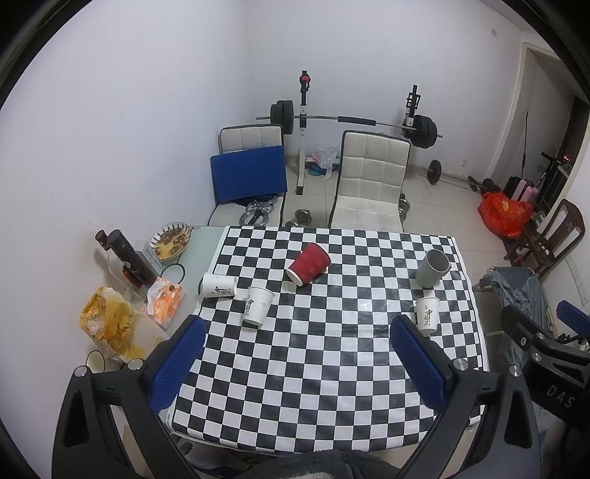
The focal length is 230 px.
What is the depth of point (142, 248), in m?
0.582
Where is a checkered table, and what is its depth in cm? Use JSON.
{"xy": [313, 353], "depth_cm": 52.8}
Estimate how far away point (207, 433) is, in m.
0.384
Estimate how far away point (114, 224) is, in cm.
53.8
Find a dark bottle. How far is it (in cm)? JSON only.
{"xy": [129, 254], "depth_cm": 49.4}
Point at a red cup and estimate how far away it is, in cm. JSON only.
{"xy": [308, 264], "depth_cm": 62.3}
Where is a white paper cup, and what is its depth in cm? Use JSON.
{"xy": [218, 285], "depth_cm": 59.1}
